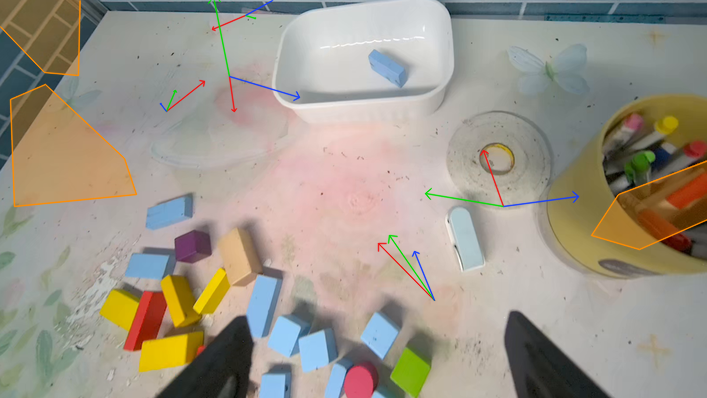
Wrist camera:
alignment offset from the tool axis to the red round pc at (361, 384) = left by 1 centimeter / down by 23 centimeters
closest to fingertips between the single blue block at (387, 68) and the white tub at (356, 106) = the white tub
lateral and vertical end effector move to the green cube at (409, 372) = right by 4 centimeters / down by 22 centimeters
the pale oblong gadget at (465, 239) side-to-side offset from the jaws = right by 10 centimeters
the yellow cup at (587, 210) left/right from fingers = right by 17 centimeters
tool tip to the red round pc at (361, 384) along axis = 11 centimeters
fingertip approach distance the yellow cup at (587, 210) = 13 centimeters
